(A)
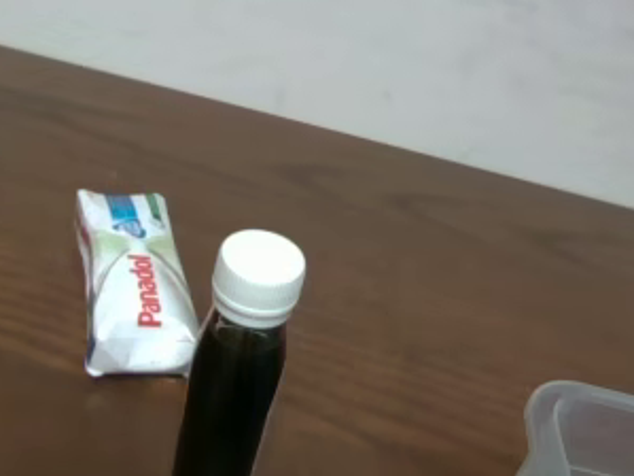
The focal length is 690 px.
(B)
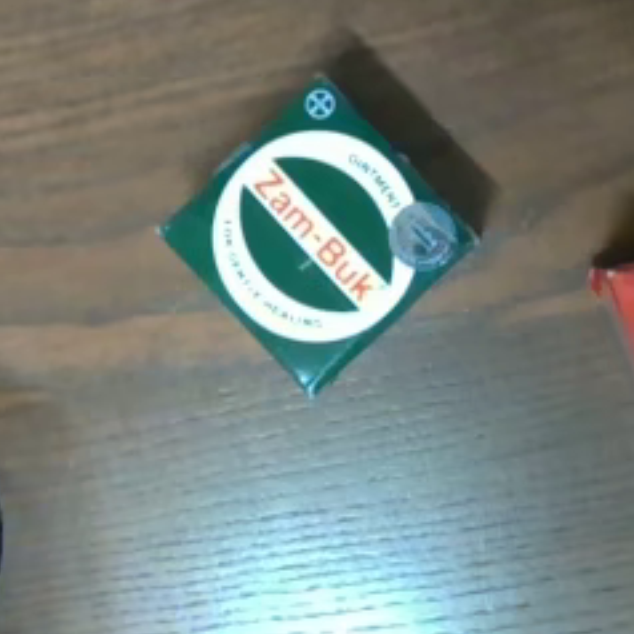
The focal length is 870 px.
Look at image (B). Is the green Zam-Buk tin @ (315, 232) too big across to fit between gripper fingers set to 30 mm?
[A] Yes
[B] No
[A]
